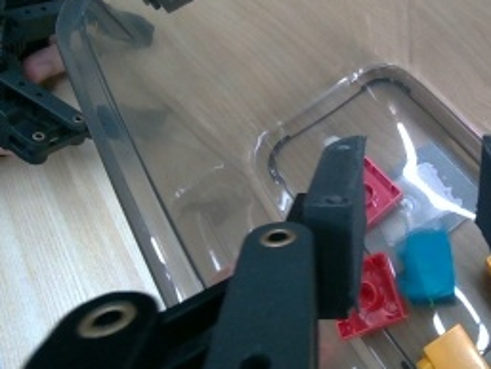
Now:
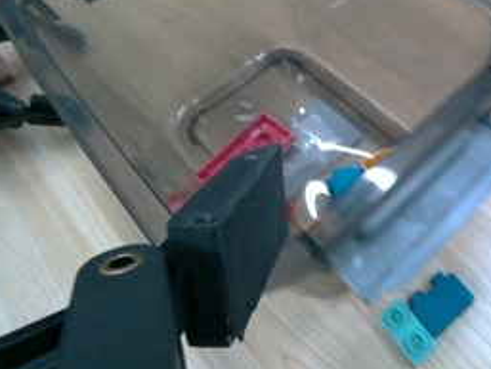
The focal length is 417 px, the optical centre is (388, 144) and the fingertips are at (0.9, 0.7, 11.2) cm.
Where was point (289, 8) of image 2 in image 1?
[400, 16]
